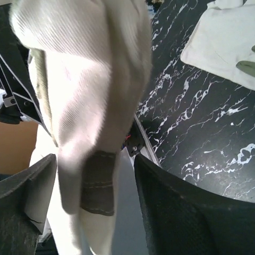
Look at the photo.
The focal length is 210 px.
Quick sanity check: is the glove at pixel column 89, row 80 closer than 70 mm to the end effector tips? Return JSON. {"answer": false}
